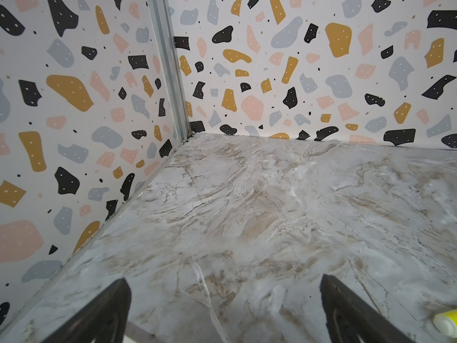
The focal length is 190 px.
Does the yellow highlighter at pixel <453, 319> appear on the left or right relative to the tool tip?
Right.
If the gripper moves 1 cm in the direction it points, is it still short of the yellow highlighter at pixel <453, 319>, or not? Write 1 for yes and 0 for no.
1
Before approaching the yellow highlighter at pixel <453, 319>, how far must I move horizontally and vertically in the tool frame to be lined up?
Right 18.9 cm / down 8.0 cm.
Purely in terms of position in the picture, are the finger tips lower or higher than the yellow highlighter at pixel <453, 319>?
Higher.
